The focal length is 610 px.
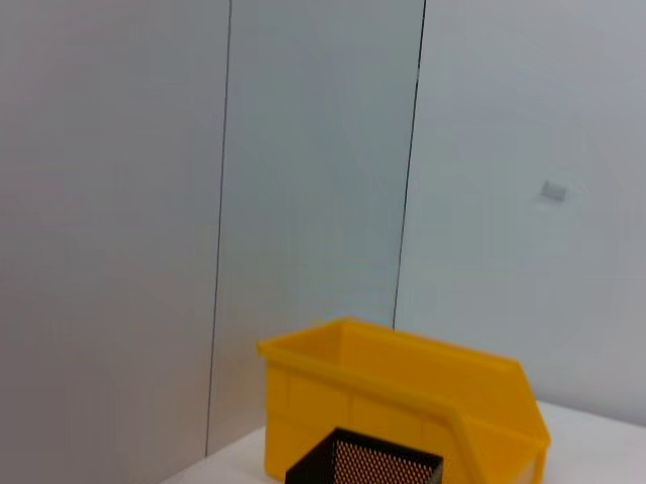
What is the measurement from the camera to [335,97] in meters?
0.693

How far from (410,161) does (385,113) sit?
109 millimetres

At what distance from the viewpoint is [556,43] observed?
0.787 metres

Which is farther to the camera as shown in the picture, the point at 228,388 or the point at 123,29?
the point at 228,388

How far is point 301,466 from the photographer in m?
0.355

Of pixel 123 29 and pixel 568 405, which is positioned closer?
pixel 123 29

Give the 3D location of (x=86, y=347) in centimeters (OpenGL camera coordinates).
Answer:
(-16.5, -7.4, -44.4)

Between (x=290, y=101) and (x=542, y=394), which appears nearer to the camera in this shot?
(x=290, y=101)

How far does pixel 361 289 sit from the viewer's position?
0.818 metres

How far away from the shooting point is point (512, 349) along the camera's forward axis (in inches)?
33.14

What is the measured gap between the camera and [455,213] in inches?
34.12

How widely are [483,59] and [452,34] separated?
0.058m

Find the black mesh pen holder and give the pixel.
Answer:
(363, 466)

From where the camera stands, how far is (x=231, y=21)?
52.9 centimetres

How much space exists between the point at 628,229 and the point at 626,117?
0.448ft

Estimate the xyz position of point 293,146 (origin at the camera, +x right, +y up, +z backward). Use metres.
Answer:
(-0.024, 0.102, -0.634)

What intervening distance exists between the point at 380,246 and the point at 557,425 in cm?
31.0

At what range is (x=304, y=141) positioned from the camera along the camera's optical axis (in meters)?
0.650

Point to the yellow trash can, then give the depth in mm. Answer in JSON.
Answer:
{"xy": [403, 398], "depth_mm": 457}
